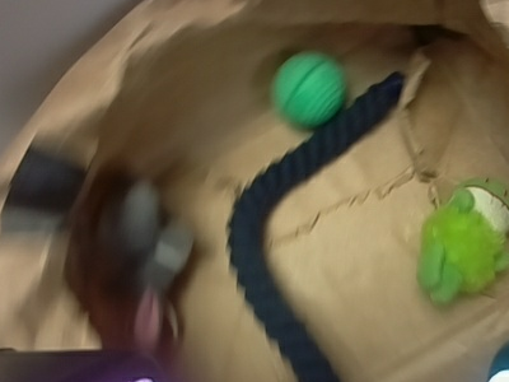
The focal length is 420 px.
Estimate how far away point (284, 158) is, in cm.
24.8
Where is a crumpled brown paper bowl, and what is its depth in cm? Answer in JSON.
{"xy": [183, 84], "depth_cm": 23.0}
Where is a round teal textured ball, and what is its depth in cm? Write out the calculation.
Position in the image: (309, 89)
Opposite edges: (280, 114), (337, 63)
Size in pixels = sqrt((337 - 280)^2 + (114 - 63)^2) = 76 px
Actual size: about 4.3 cm
Depth = focal length * actual size / size in pixels = 420 * 4.3 / 76 = 23.8 cm
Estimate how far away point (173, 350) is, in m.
0.239
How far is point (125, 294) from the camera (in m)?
0.220
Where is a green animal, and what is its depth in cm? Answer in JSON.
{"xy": [466, 243], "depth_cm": 20.6}
